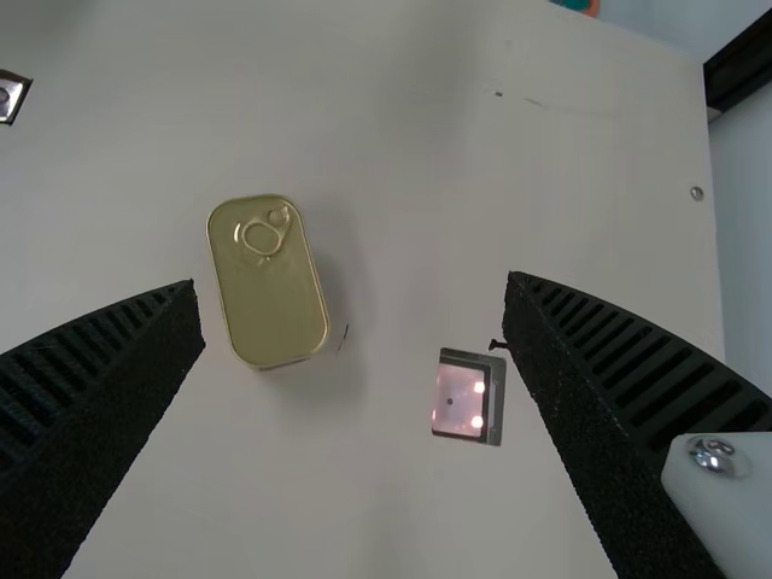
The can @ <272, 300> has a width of 6 centimeters.
